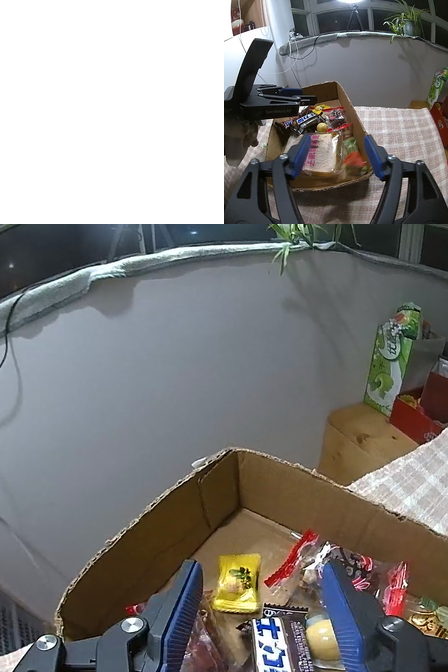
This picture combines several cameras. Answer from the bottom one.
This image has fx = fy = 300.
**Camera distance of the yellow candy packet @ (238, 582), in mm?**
Its depth is about 182 mm.

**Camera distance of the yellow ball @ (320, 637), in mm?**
Its depth is about 156 mm.

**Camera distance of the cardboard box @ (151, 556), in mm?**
Its depth is about 176 mm.

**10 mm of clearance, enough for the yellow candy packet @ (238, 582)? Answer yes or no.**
No

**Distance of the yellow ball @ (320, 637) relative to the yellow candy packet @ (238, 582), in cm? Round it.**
roughly 6 cm

